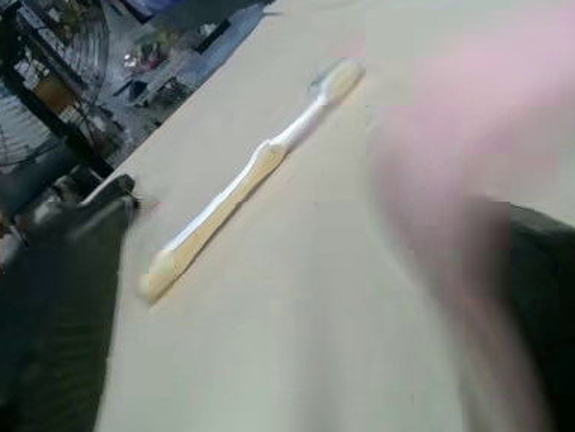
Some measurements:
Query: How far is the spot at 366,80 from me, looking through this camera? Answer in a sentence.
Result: The range from the camera to the spot at 366,80 is 35.4 centimeters.
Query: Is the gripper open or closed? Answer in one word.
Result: Open
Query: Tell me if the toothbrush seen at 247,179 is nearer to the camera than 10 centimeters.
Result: no
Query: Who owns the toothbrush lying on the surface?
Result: The photo can't show who owns the toothbrush.
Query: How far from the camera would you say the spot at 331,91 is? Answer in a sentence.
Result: Judging by eye, the spot at 331,91 is 34.3 centimeters from the camera.
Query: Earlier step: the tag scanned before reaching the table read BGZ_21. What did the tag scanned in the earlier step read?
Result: BGZ_21
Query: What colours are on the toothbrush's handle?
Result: White and pale yellow
